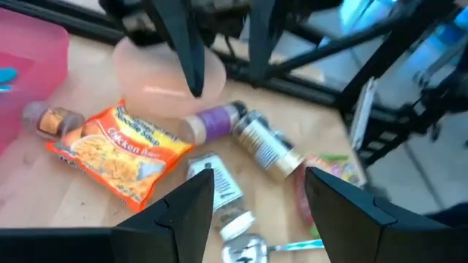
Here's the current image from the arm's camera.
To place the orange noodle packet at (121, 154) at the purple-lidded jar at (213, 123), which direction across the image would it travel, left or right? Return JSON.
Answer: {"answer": "right"}
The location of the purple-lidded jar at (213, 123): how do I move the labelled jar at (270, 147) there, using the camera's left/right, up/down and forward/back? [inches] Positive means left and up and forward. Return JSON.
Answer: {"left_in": 3.3, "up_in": 1.4, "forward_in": 0.1}
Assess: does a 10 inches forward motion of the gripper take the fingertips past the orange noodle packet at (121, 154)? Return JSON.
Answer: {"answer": true}
